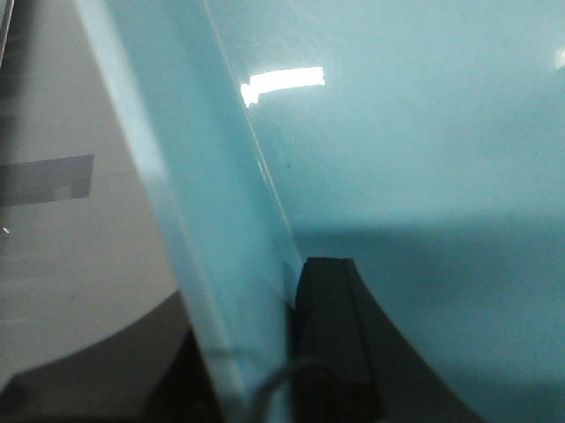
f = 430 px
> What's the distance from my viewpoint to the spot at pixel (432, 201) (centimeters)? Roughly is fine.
~15cm
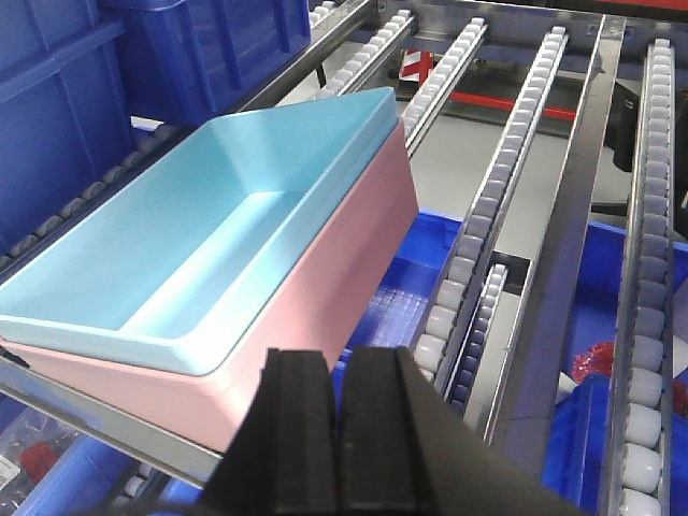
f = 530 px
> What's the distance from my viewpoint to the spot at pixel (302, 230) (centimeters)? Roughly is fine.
~39cm
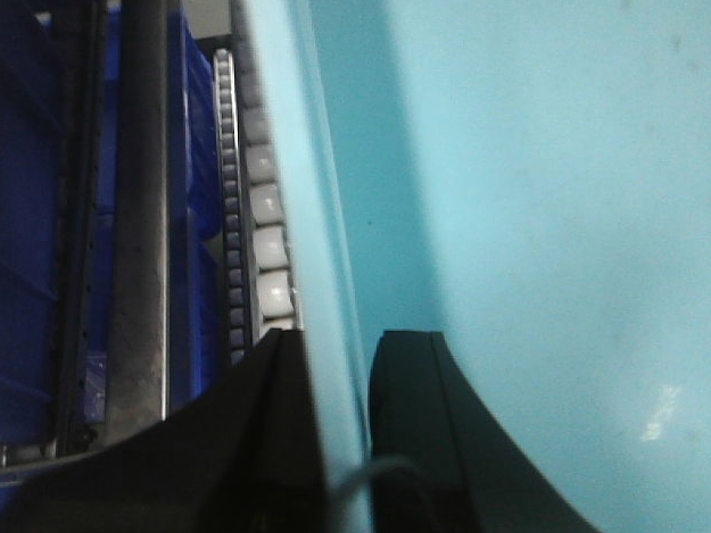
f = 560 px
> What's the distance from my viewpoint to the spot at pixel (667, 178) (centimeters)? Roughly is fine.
~20cm
